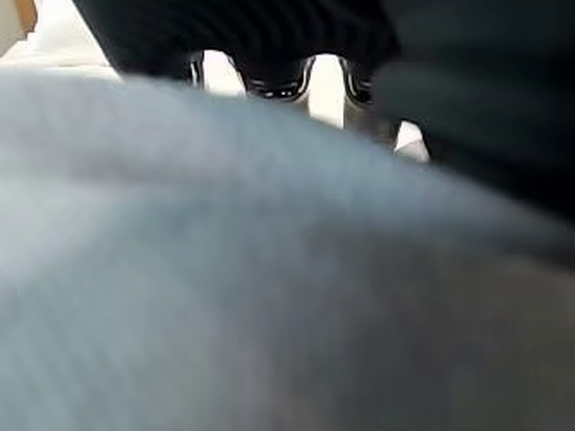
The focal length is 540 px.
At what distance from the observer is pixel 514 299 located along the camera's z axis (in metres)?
0.05

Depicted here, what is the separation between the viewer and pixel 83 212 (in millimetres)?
59

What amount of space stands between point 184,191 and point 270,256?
0.01 metres

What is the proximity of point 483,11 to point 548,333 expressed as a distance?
32mm

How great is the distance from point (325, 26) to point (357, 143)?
2.7 centimetres

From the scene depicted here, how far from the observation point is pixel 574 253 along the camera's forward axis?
57 mm

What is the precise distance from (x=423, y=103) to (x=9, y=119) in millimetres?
41

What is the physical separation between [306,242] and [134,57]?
0.157 ft

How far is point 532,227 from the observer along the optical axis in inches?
2.28

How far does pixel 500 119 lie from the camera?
54mm

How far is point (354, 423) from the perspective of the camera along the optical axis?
49mm

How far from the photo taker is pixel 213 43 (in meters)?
0.09

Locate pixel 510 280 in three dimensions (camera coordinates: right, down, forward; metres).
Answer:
(0.024, 0.007, 0.055)

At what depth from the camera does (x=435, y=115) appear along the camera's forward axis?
5.9 centimetres

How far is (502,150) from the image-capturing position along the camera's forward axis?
0.187 ft

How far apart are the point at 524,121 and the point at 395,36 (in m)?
0.02

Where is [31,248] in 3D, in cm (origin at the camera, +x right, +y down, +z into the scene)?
(-2.5, 0.4, 5.8)

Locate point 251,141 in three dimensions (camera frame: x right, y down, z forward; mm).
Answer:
(-3, -7, 56)
